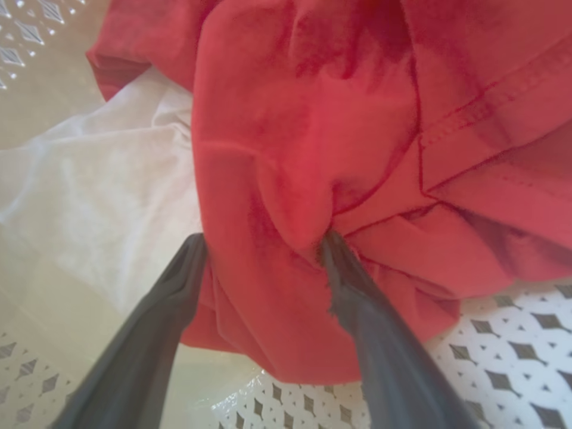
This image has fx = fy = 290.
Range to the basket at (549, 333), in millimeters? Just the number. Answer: 95
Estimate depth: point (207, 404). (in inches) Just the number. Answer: 6.1
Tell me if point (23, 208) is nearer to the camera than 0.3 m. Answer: yep
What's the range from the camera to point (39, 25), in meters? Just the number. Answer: 0.097
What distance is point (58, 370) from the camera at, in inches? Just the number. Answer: 5.5
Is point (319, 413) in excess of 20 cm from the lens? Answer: nope
